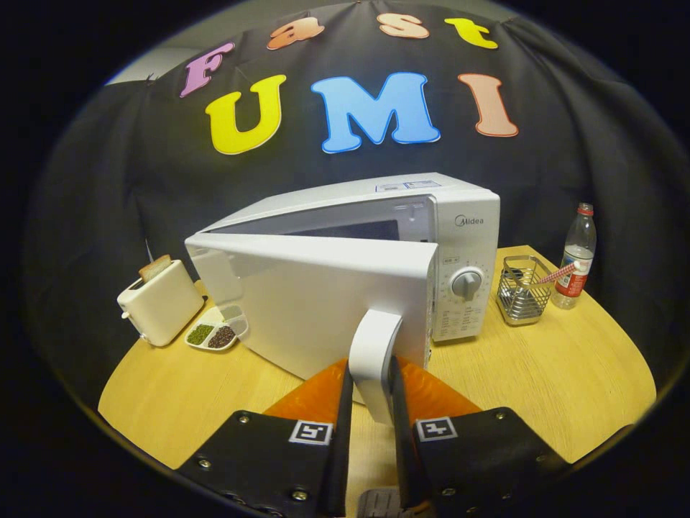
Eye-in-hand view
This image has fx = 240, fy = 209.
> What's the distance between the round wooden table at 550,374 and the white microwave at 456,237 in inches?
10.4 inches
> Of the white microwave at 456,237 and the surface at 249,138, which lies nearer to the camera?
The white microwave at 456,237
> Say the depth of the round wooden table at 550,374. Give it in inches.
7.4 inches
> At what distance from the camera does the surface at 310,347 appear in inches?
7.9 inches
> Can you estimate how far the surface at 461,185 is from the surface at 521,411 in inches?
13.2 inches
